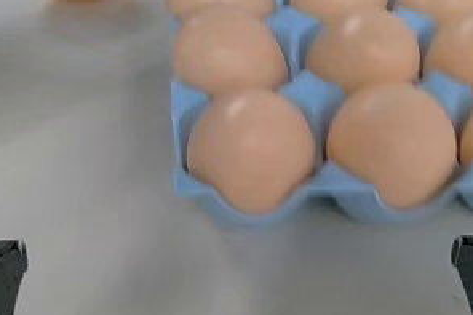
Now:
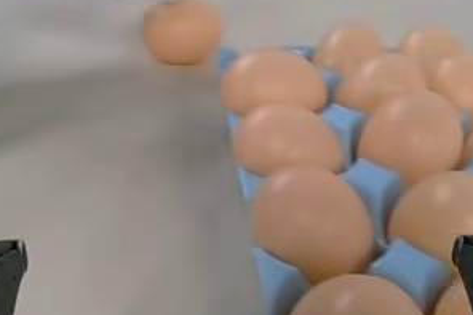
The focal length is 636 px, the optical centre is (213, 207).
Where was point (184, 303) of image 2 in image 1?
[116, 144]
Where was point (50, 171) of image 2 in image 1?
[5, 37]
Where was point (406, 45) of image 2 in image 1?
out of view
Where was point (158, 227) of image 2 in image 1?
[102, 84]
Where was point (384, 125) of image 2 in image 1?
out of view
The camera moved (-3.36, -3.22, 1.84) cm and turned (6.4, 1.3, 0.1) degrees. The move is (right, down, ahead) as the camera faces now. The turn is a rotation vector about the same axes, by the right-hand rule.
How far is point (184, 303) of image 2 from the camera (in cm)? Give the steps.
Same point in image 1: (116, 144)
Lens distortion: small
Without the rotation = (116, 144) rotated by (-6.4, -1.3, -0.1) degrees = (102, 215)
Shift in y = 215 - 303 = -88 px
Pixels from centre = 215 - 207 = 8 px
Depth = (focal length * move down - pixels from centre * move ahead) / shift = (636 * (-3.22) - 8 * 1.84) / (-88) = (-2047.92 - 14.72) / (-88) = -2062.64 / (-88) = 23.4 cm
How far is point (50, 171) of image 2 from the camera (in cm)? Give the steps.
Same point in image 1: (5, 37)
Lens distortion: small
Without the rotation = (5, 37) rotated by (-6.4, -1.3, -0.1) degrees = (-6, 111)
Shift in y = 111 - 171 = -60 px
Pixels from centre = 111 - 207 = -96 px
Depth = (focal length * move down - pixels from centre * move ahead) / shift = (636 * (-3.22) - (-96) * 1.84) / (-60) = (-2047.92 - (-176.64)) / (-60) = -1871.28 / (-60) = 31.2 cm
